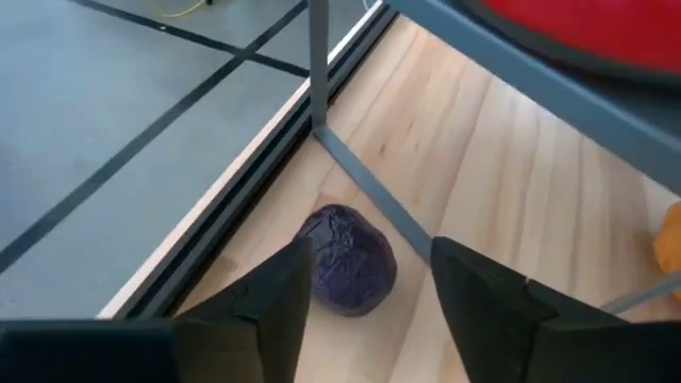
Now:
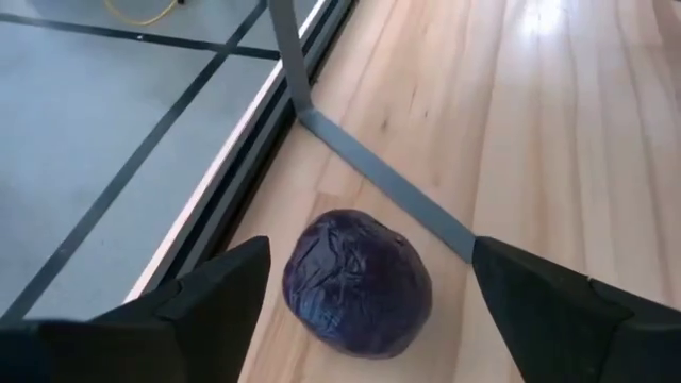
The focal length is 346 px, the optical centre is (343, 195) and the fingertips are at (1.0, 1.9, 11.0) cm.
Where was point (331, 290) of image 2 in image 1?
[326, 255]
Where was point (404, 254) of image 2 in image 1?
[381, 243]
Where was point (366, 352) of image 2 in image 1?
[343, 305]
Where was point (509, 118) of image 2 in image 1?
[479, 162]
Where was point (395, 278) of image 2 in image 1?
[372, 255]
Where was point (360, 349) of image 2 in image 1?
[339, 300]
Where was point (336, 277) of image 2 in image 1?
[331, 247]
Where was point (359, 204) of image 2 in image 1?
[352, 205]
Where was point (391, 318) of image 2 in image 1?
[364, 282]
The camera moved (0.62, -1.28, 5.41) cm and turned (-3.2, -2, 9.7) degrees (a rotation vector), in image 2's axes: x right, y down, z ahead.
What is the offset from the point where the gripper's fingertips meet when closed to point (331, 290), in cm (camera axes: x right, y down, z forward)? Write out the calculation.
In image 1: (326, 255)
Lens distortion: small
Without the rotation = (326, 255) rotated by (3.2, 2, -9.7) degrees = (347, 236)
Parallax in y = 236 − 290 = -54 px
Pixels from centre = 236 − 195 = 41 px
Depth = (focal length × move down − pixels from centre × move ahead) / parallax = (346 × (-1.28) − 41 × 5.41) / (-54) = (-442.88 − 221.81) / (-54) = -664.69 / (-54) = 12.3 cm
Right of the camera = (x − centre x) × depth / focal length = (331 − 343) × 12.3 / 346 = -0.4 cm
Down from the camera = (y − centre y) × depth / focal length = (290 − 195) × 12.3 / 346 = 3.4 cm
From the fingertips = (right, down, depth) − fingertips = (-0.4, 3.4, 12.3) − (1.0, 1.9, 11.0) = (-1.4, 1.5, 1.3) cm
If I closed now, would that point be between the fingertips? no
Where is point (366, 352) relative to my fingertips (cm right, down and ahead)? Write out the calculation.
In image 1: (343, 305)
Lens distortion: small
Without the rotation = (343, 305) rotated by (3.2, 2, -9.7) degrees = (372, 282)
Parallax in y = 282 − 352 = -70 px
Pixels from centre = 282 − 195 = 87 px
Depth = (focal length × move down − pixels from centre × move ahead) / parallax = (346 × (-1.28) − 87 × 5.41) / (-70) = (-442.88 − 470.67) / (-70) = -913.55 / (-70) = 13.1 cm
Right of the camera = (x − centre x) × depth / focal length = (366 − 343) × 13.1 / 346 = 0.9 cm
Down from the camera = (y − centre y) × depth / focal length = (352 − 195) × 13.1 / 346 = 5.9 cm
From the fingertips = (right, down, depth) − fingertips = (0.9, 5.9, 13.1) − (1.0, 1.9, 11.0) = (-0.1, 4.0, 2.1) cm
If I closed now, would that point be between the fingertips? no
